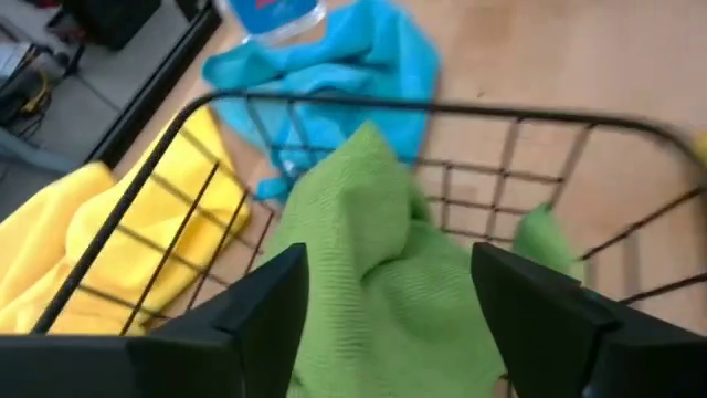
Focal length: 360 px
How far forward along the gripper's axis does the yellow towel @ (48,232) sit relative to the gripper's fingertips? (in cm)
around 17.2 centimeters
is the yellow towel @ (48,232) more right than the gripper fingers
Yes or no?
no
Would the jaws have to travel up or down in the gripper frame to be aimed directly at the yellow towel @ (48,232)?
down
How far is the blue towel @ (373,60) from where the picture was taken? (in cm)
around 32.6 centimeters
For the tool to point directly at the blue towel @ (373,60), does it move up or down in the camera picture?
up
